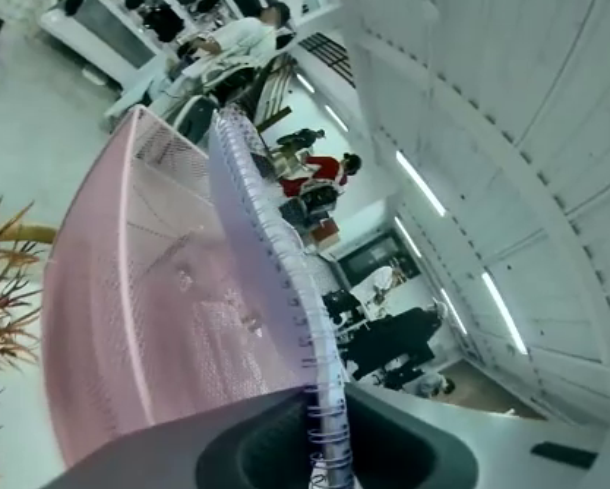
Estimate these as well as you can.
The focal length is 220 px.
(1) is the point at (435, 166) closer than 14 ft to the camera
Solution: yep
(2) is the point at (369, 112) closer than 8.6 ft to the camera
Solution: nope
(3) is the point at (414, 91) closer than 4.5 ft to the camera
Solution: nope
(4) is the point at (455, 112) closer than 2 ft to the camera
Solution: nope
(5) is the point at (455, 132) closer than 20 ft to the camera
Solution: yep
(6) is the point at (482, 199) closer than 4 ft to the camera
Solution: nope
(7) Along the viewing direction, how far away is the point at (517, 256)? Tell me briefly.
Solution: Roughly 6.5 ft from the viewpoint.
